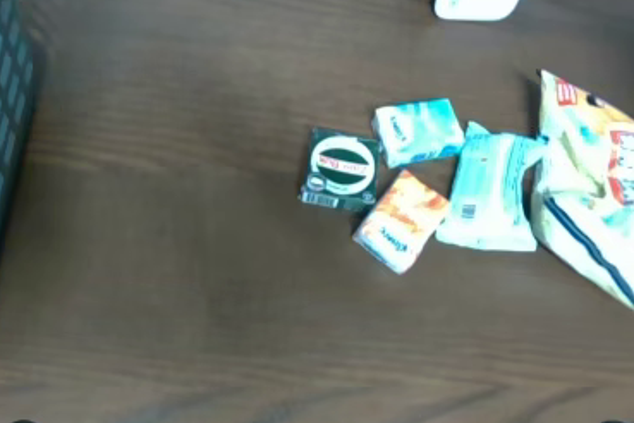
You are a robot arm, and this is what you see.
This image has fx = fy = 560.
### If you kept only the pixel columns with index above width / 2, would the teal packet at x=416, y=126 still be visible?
yes

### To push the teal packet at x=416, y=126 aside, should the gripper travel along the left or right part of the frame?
right

